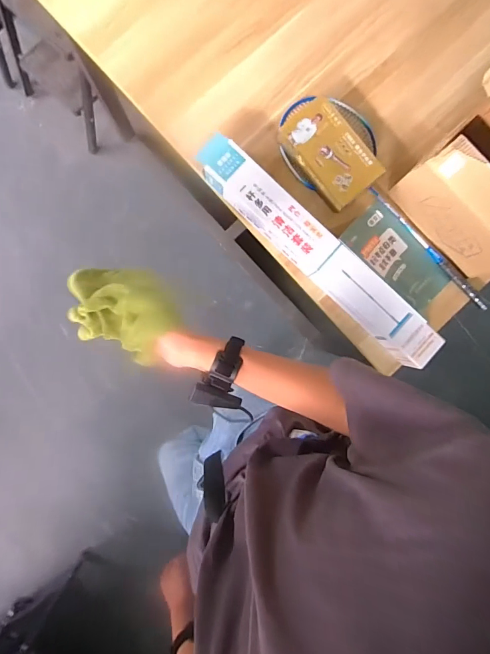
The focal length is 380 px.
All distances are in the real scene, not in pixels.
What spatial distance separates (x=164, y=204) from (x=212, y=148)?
816 millimetres

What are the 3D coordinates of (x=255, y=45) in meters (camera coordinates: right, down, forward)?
(0.024, -0.652, 0.878)

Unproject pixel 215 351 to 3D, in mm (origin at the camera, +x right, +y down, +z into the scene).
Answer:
(-39, 32, 502)

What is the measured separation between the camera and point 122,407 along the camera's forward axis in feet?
5.643

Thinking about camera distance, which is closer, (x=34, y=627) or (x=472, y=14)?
(x=472, y=14)

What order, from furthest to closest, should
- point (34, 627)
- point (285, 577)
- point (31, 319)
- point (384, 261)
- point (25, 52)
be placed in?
1. point (31, 319)
2. point (25, 52)
3. point (34, 627)
4. point (384, 261)
5. point (285, 577)

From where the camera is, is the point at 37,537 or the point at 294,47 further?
the point at 37,537

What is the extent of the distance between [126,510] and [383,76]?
1817 mm

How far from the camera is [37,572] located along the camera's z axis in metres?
1.594

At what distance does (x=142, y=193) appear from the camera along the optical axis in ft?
5.157

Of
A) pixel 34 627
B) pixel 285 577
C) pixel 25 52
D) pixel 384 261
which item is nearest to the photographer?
pixel 285 577

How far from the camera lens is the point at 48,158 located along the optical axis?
1.579 meters

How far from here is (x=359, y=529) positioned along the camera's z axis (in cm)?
26.2

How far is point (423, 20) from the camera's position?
2.827ft

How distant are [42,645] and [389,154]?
1.754 m

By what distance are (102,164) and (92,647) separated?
1853 mm

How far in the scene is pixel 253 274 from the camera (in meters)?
1.514

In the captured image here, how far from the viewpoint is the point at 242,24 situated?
2.863 feet

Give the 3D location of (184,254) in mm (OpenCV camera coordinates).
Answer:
(-247, -296, 1556)

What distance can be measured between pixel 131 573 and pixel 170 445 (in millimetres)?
1035

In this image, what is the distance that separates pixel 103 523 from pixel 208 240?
4.282 ft

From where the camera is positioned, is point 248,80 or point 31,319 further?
point 31,319

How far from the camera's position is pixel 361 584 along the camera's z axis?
231 millimetres
